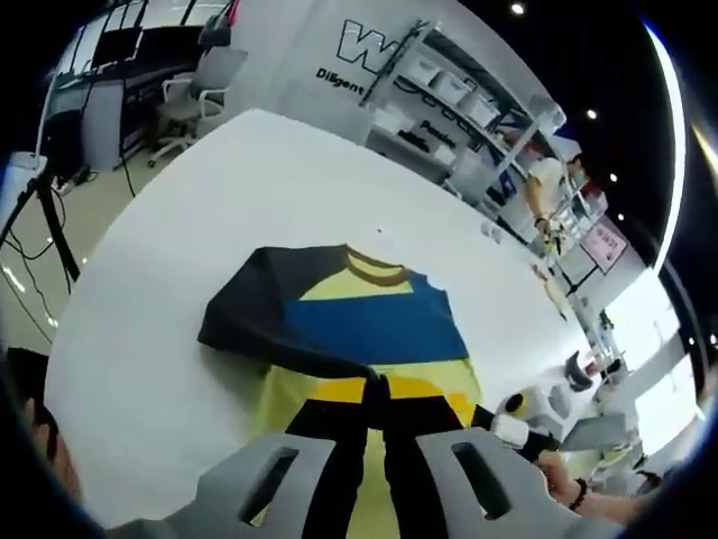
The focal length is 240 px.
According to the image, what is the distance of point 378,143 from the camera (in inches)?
87.32

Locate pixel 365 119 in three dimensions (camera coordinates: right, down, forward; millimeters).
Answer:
(2, -673, 919)

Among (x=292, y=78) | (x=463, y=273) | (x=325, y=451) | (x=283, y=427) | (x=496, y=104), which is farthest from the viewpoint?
(x=496, y=104)

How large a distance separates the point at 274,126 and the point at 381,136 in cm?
176.2

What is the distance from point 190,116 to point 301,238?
5.271 feet

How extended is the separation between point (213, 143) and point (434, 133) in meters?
2.679

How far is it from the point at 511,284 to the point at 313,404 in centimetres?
88.7

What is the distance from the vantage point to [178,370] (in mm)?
167

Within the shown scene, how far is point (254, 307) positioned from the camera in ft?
0.812

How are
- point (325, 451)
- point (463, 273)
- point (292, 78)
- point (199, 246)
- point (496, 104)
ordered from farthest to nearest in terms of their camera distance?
point (496, 104)
point (292, 78)
point (463, 273)
point (199, 246)
point (325, 451)

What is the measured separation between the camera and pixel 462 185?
205.2 centimetres

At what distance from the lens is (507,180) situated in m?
2.851

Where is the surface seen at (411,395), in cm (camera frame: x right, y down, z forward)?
(1.8, 5.0, 8.4)

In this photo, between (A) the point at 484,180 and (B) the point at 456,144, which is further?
(B) the point at 456,144

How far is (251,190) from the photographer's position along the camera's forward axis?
39.4 centimetres

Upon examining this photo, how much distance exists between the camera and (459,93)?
1.590 meters

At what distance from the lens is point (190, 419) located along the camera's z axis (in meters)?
0.143

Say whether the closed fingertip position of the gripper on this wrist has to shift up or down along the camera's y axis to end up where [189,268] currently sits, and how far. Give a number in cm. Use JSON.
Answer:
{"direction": "up", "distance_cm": 5.1}

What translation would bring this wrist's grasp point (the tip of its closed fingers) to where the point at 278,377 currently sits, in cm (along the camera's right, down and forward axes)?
(-8.8, 6.3, 9.6)

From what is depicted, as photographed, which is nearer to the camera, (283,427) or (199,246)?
(283,427)

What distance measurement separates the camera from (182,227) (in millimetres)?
267

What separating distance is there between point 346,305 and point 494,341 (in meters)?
0.367

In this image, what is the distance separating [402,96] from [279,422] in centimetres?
279.3

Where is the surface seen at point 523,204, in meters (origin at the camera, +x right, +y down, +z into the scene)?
(1.120, -0.456, 1.366)

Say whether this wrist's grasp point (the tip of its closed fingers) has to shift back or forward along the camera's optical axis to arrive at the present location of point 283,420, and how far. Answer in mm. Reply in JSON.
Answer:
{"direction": "forward", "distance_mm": 68}

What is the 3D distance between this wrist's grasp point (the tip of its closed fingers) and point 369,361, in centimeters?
17.7

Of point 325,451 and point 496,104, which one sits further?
point 496,104
